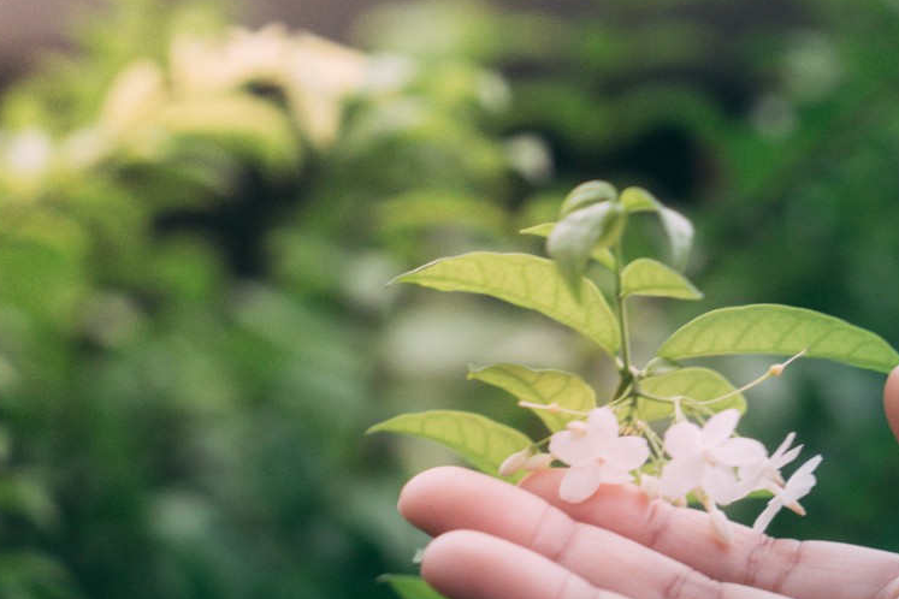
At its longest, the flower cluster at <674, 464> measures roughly 4.6cm.
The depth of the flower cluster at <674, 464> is 19.9cm.
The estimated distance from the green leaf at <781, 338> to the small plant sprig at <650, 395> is 2.2cm.
